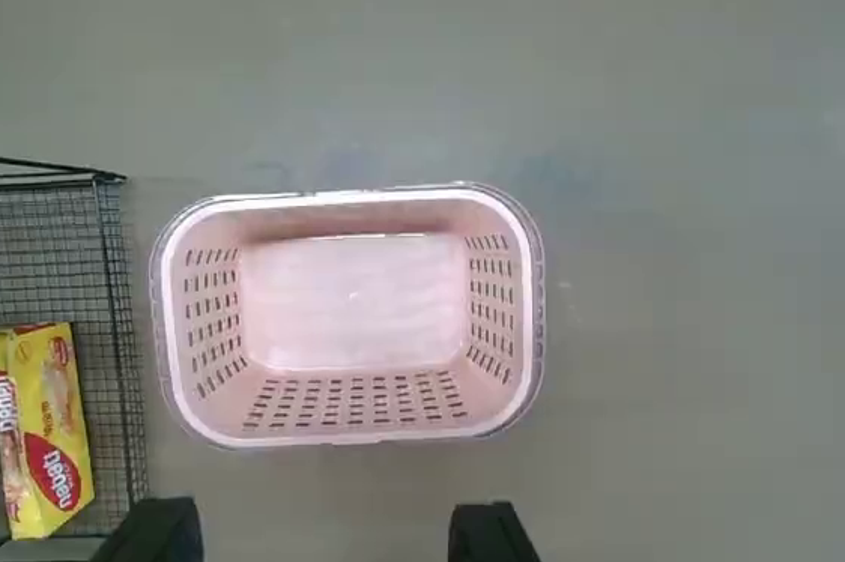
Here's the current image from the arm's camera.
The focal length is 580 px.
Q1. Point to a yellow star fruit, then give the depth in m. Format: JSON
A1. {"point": null, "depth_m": null}

